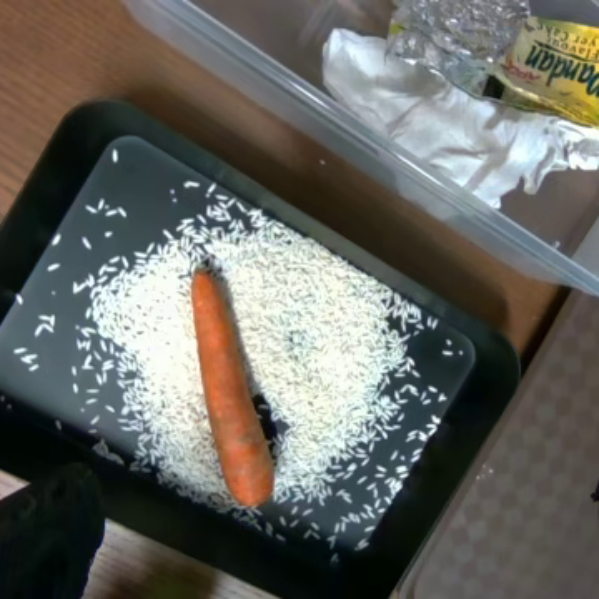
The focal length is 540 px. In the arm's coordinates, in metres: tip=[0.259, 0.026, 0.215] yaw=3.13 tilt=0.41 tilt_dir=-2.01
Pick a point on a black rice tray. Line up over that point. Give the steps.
Black rice tray: at (22, 381)
Where the gripper would land: (275, 327)
Gap right in the picture ≈ -0.139 m
Gap up in the picture ≈ -0.030 m
Picture right, in the arm's axes = (cos(yaw), sin(yaw)) = (cos(3.13), sin(3.13)) = (-1.000, 0.012)
Picture up, in the arm's axes = (-sin(yaw), cos(yaw)) = (-0.012, -1.000)
Move = gap right × picture right + gap up × picture up = -0.139 × (-1.000, 0.012) + (-0.030) × (-0.012, -1.000) = (0.139, 0.028) m
New position = tip + move = (0.259, 0.026) + (0.139, 0.028) = (0.398, 0.054) m
Distance to move = √(0.139² + 0.028²) = 0.142 m
Lined up before the move (within 0.02 m)? 0.142 ≥ 0.02, so no
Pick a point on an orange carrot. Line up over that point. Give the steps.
Orange carrot: at (245, 456)
Where the gripper would land: (275, 327)
Gap right in the picture ≈ -0.017 m
Gap up in the picture ≈ -0.067 m
Picture right, in the arm's axes = (cos(yaw), sin(yaw)) = (cos(3.13), sin(3.13)) = (-1.000, 0.012)
Picture up, in the arm's axes = (-sin(yaw), cos(yaw)) = (-0.012, -1.000)
Move = gap right × picture right + gap up × picture up = -0.017 × (-1.000, 0.012) + (-0.067) × (-0.012, -1.000) = (0.018, 0.067) m
New position = tip + move = (0.259, 0.026) + (0.018, 0.067) = (0.277, 0.093) m
Distance to move = √(0.018² + 0.067²) = 0.069 m
Lined up before the move (within 0.02 m)? 0.069 ≥ 0.02, so no
